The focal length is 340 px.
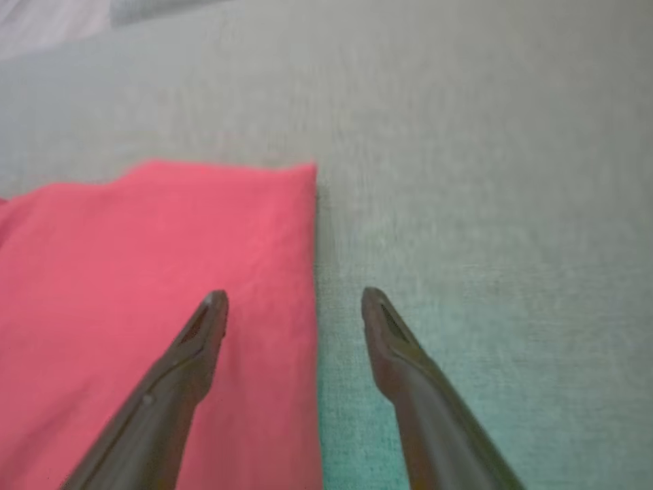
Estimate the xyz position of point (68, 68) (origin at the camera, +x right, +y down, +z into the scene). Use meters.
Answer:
(-0.203, -0.140, 0.248)

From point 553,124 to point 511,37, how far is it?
72 mm

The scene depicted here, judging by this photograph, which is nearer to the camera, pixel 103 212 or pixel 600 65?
pixel 103 212

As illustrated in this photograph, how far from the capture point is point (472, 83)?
0.20 m

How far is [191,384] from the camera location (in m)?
0.07

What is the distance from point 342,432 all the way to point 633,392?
0.10 metres

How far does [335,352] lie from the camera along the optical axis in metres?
0.13

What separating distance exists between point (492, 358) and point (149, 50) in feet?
0.96

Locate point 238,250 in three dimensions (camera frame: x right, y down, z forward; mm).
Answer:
(-36, 2, 133)

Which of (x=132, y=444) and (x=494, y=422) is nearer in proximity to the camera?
(x=132, y=444)

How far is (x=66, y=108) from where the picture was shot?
21.7 centimetres

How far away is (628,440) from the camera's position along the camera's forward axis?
116 millimetres

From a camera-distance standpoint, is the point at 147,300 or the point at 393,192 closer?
the point at 147,300

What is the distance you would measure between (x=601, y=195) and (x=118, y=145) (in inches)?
9.76

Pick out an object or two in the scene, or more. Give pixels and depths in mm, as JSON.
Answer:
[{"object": "red garment", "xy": [125, 307], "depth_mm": 124}]

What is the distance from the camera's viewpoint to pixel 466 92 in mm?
191

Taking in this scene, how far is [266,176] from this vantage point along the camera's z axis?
152 millimetres

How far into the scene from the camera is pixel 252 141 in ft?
0.60
